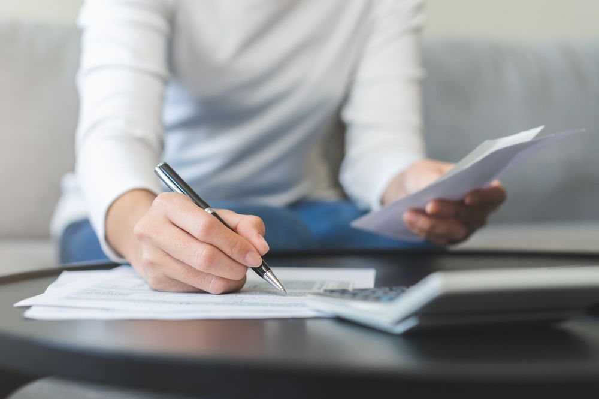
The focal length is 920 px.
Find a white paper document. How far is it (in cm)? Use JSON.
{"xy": [159, 304], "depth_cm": 62.0}
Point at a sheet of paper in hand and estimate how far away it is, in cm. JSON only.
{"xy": [460, 180], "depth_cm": 79.7}
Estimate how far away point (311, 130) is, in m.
1.21
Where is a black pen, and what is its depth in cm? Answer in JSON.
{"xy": [204, 205], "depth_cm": 69.4}
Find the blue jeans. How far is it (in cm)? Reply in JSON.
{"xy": [278, 230], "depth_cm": 91.9}
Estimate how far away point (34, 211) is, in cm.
133.0
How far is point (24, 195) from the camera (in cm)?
132.2
